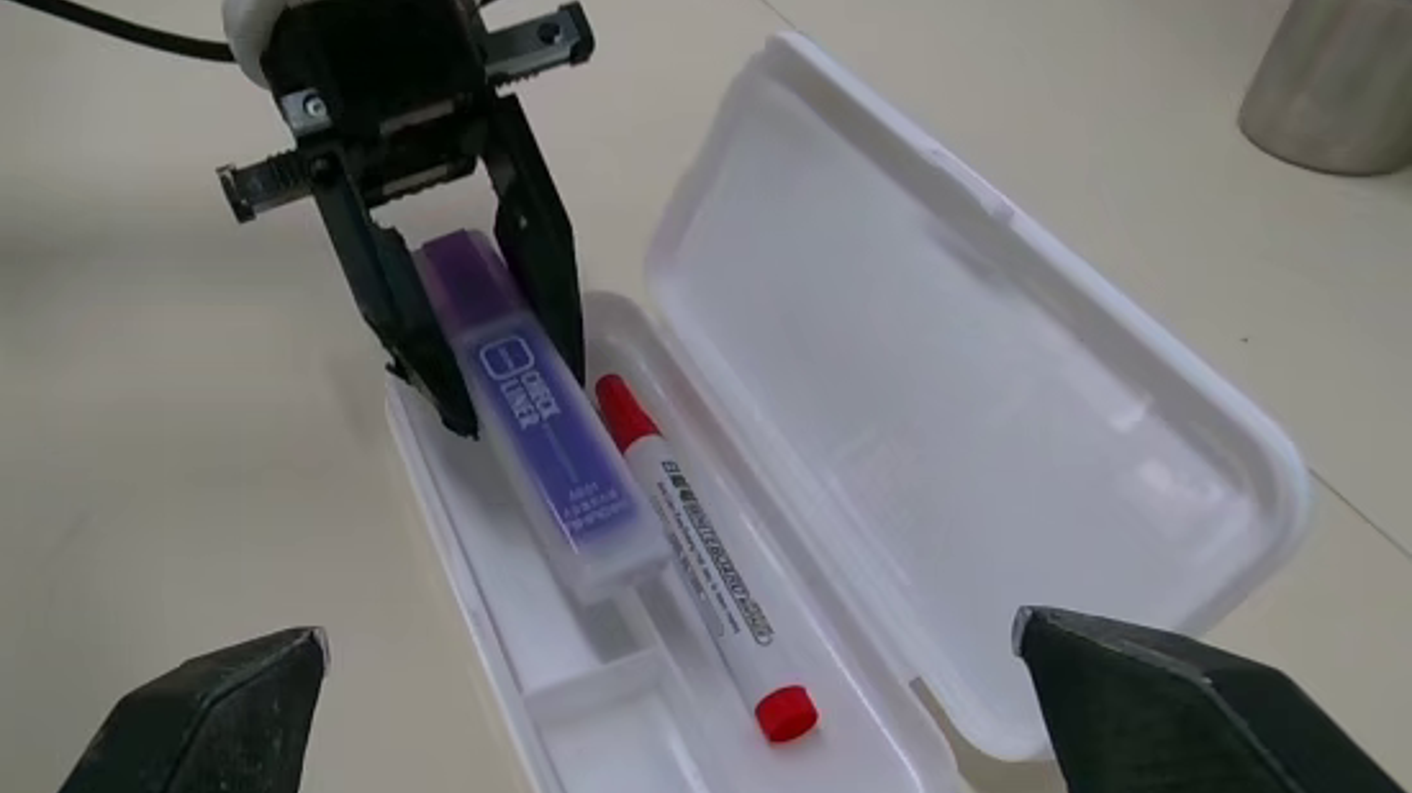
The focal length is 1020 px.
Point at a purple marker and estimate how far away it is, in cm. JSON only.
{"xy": [599, 532], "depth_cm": 23.8}
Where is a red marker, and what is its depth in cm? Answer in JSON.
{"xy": [740, 632], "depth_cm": 25.4}
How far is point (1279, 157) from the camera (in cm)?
42.0
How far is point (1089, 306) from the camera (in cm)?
20.7
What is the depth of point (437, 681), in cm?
26.0
